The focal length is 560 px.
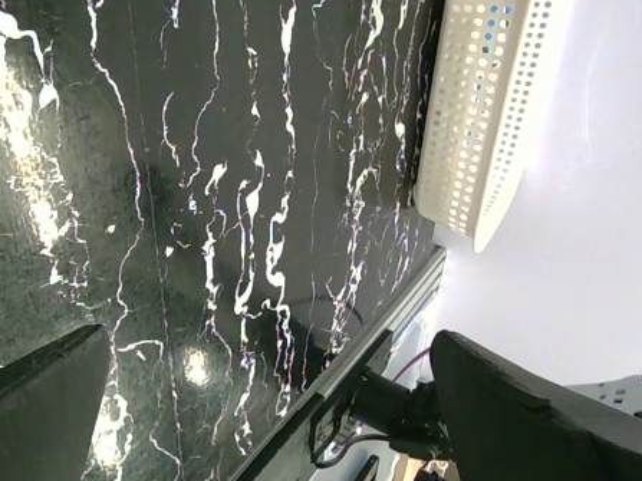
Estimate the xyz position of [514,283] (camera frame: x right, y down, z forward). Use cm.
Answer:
(29.8, 6.8, 88.7)

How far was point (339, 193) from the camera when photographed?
49.5 centimetres

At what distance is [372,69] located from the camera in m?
0.47

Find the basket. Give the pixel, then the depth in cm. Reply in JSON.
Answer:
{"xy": [491, 76], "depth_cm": 53.6}

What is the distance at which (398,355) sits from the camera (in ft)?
2.79

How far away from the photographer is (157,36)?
26.2cm

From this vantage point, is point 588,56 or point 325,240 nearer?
point 325,240

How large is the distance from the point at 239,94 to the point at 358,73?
155mm

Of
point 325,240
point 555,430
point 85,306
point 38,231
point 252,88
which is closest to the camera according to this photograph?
point 555,430

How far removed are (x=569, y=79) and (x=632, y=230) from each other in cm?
21.6

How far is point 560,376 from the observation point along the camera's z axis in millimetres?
918

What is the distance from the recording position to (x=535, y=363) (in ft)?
3.06

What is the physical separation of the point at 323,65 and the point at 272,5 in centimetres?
7.9

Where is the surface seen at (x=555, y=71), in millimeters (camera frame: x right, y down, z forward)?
(290, -210, 728)

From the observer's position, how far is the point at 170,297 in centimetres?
32.9

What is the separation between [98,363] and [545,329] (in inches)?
34.27

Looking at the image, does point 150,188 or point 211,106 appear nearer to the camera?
point 150,188

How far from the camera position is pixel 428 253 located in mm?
834
